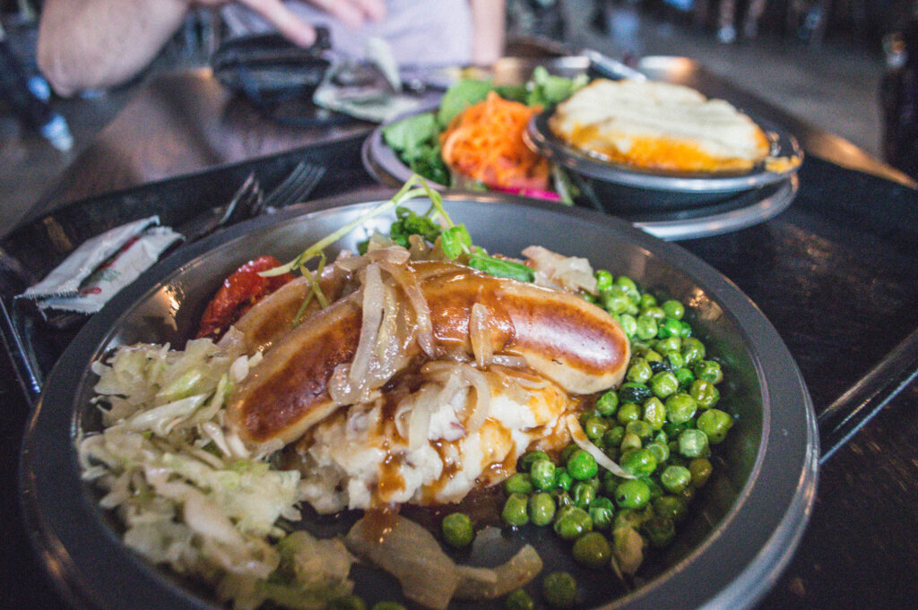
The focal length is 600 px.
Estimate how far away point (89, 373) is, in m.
0.193
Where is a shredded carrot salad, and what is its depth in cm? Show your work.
Location: (495, 145)
Endpoints: (454, 118), (547, 181)
Apparent span = √((547 - 454)² + (181 - 118)²) = 112 px
Actual span ≈ 7.0 cm
Distance from the camera = focal length · actual span / apparent span = 600 · 7.0 / 112 = 37.5 cm
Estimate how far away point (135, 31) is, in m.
0.481
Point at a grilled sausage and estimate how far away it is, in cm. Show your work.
Location: (450, 301)
Endpoints: (238, 389), (607, 314)
Apparent span = √((607 - 238)² + (389 - 314)²) = 377 px
Actual span ≈ 12.7 cm
Distance from the camera = focal length · actual span / apparent span = 600 · 12.7 / 377 = 20.2 cm
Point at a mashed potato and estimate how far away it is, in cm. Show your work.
Location: (659, 128)
Endpoints: (557, 112), (767, 145)
Apparent span = √((767 - 557)² + (145 - 112)²) = 213 px
Actual span ≈ 12.3 cm
Distance from the camera = focal length · actual span / apparent span = 600 · 12.3 / 213 = 34.6 cm
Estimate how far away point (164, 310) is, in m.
0.224
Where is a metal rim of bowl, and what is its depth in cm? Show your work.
Location: (659, 179)
Endpoints: (530, 143), (794, 174)
Apparent span = √((794 - 530)² + (174 - 143)²) = 266 px
Actual span ≈ 13.7 cm
Distance from the camera = focal length · actual span / apparent span = 600 · 13.7 / 266 = 30.9 cm
